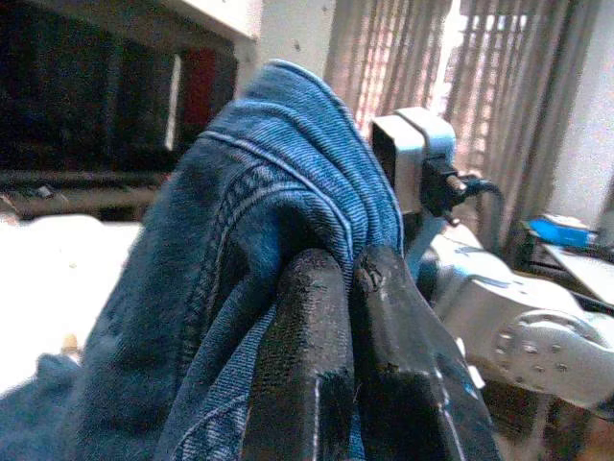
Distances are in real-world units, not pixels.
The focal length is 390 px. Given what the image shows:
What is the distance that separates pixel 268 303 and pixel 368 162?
4.7 centimetres

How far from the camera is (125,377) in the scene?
0.383ft

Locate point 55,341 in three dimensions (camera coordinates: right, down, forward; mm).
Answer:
(-267, 111, 408)

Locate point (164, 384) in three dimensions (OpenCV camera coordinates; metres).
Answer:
(-0.042, 0.044, 0.114)

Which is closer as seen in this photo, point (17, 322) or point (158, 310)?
point (158, 310)

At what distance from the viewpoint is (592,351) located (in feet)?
0.698

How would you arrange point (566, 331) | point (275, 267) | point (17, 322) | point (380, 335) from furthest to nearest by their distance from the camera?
point (17, 322)
point (566, 331)
point (275, 267)
point (380, 335)

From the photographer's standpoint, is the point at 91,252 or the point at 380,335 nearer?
the point at 380,335

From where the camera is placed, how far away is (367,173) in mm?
106

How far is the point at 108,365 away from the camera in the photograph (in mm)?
119

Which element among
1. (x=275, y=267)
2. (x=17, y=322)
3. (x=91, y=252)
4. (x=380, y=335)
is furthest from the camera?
(x=91, y=252)

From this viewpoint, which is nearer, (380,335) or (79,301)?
(380,335)

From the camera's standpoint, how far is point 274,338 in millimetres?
63

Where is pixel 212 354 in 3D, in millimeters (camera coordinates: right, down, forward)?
(-23, 29, 94)

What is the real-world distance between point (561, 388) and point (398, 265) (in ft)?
0.664

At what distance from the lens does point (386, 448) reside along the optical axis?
59mm

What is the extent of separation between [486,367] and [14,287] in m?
0.505

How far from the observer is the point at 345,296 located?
73mm

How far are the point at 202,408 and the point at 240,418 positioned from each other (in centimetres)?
1.4

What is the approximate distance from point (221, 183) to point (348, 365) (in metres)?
0.062

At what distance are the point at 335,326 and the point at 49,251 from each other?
1.927 ft

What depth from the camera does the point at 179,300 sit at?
0.369 ft

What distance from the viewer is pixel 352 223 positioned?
9.6cm
